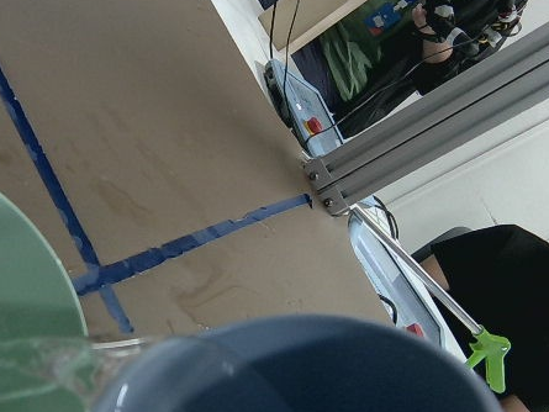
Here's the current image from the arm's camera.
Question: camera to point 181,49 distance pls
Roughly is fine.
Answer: 0.51 m

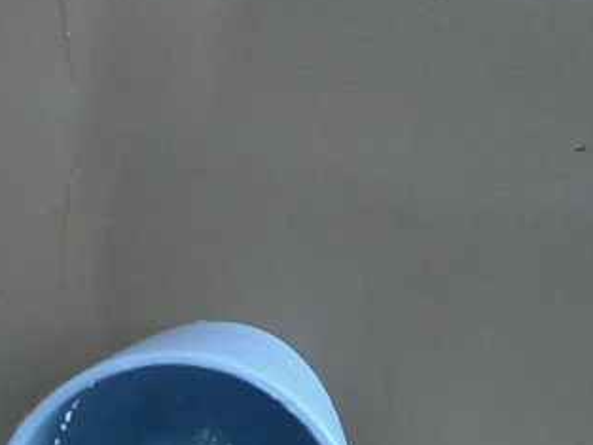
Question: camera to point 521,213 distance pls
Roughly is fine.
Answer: 0.27 m

